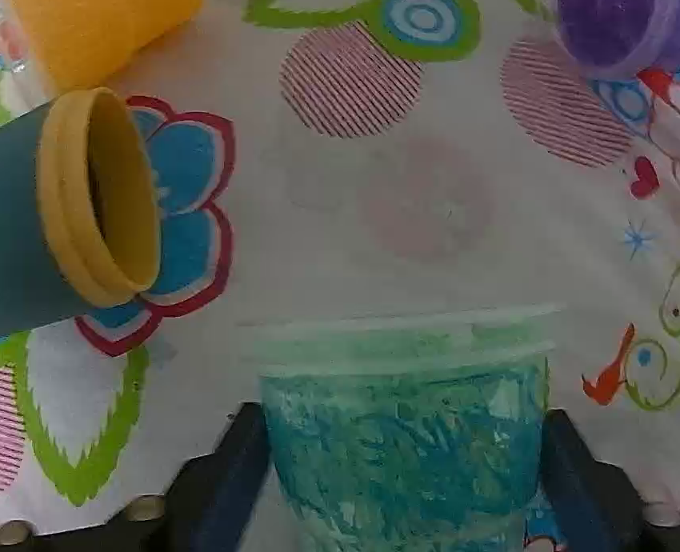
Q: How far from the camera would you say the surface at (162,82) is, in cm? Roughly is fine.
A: That's 18 centimeters.
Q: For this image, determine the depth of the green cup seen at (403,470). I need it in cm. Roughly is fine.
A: Its depth is about 8 centimeters.
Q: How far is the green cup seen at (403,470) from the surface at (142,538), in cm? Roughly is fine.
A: Estimated: 5 centimeters.
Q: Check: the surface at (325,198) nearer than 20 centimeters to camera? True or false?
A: true
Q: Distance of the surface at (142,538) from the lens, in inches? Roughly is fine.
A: Around 3 inches.
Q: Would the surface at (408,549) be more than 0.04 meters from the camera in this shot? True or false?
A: true
